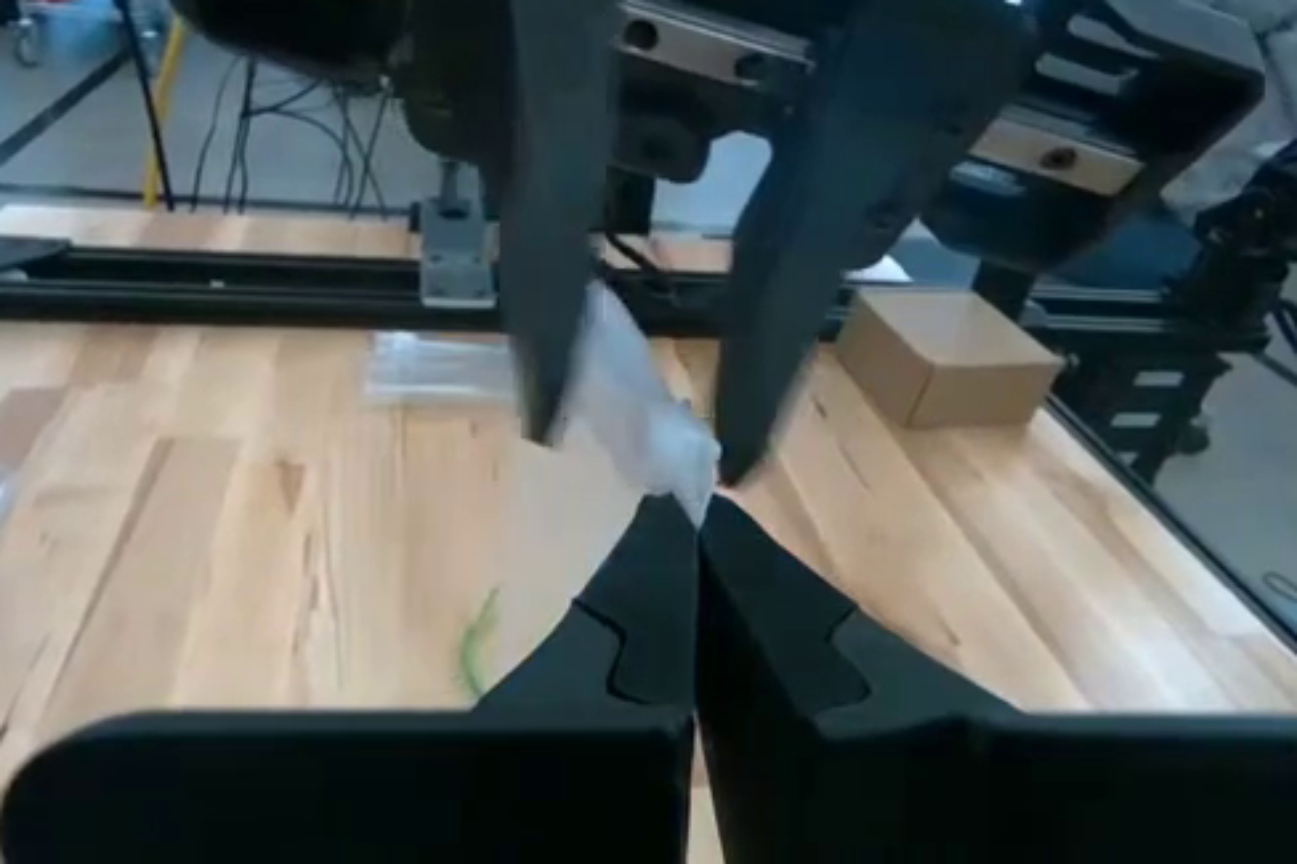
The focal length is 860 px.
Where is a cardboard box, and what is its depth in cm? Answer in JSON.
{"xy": [952, 370], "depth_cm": 55.7}
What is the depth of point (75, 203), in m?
2.451
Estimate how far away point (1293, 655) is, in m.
0.441
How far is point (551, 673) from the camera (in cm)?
6.3
